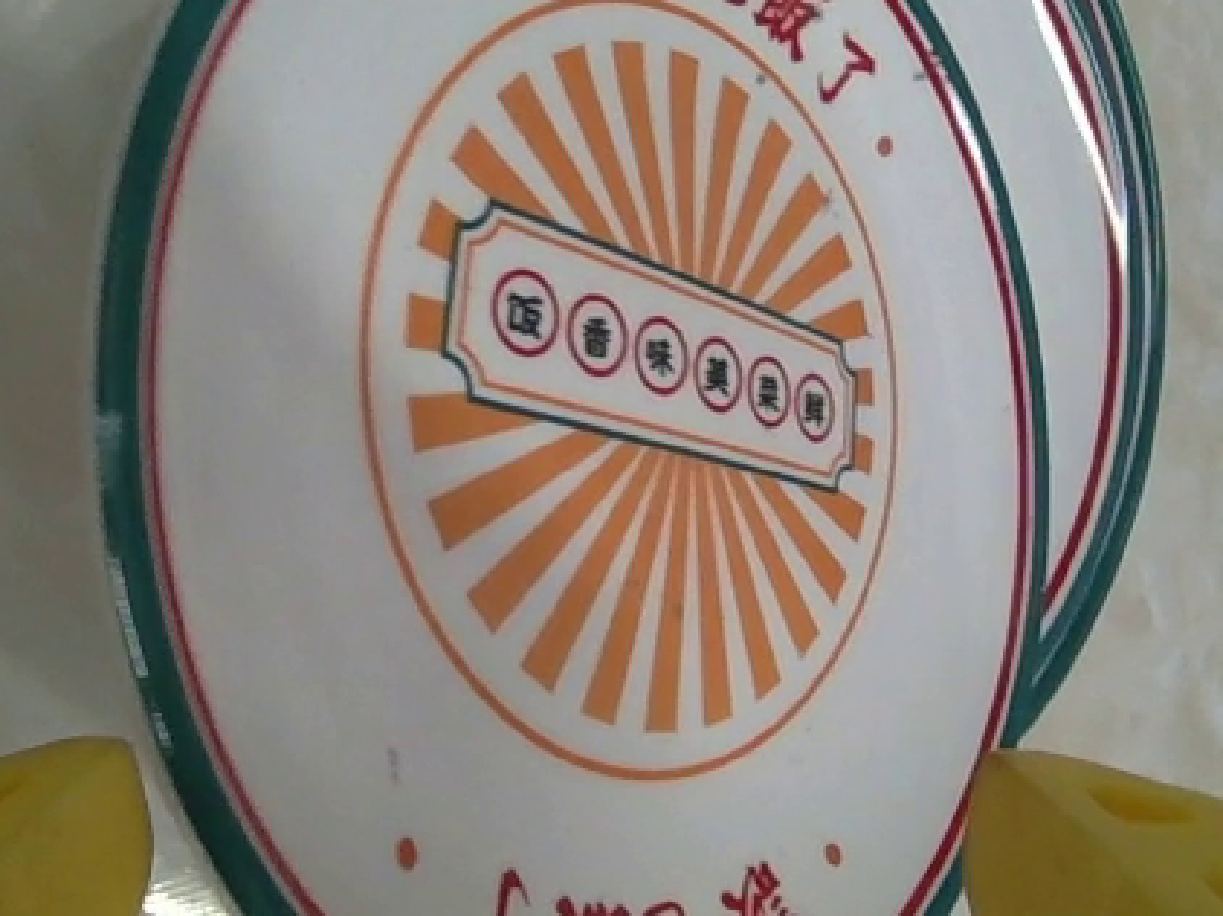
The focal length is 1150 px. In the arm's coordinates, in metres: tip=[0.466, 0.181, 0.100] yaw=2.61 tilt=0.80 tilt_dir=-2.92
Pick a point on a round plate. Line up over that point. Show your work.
Round plate: at (572, 427)
Going straight down, the gripper lands at: (335, 712)
Error right in the image ≈ 0.038 m
Error up in the image ≈ 0.033 m
Image right, in the arm's axes = (cos(yaw), sin(yaw)) = (cos(2.61), sin(2.61)) = (-0.862, 0.507)
Image up, in the arm's axes = (-sin(yaw), cos(yaw)) = (-0.507, -0.862)
Move = error right · image right + error up · image up = 0.038 · (-0.862, 0.507) + 0.033 · (-0.507, -0.862) = (-0.049, -0.009) m
New position = tip + move = (0.466, 0.181) + (-0.049, -0.009) = (0.417, 0.172) m
Length of the move = √((-0.049)² + (-0.009)²) = 0.050 m
Lined up already (within 0.02 m)? 0.050 ≥ 0.02, so no
